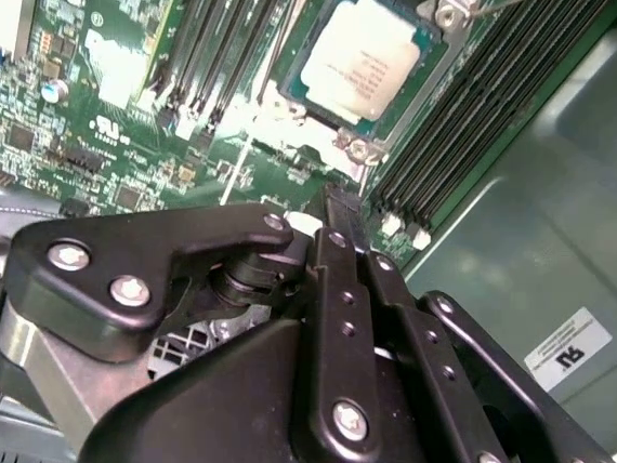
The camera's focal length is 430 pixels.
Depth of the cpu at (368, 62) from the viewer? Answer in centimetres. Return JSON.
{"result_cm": 19.1}
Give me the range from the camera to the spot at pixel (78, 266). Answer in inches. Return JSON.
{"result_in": 2.7}
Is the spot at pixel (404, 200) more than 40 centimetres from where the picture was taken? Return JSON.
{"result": false}
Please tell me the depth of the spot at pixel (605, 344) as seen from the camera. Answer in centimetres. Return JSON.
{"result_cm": 13.9}
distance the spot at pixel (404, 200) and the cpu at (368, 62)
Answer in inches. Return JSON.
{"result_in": 3.0}
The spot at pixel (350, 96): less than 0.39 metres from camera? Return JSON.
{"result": true}
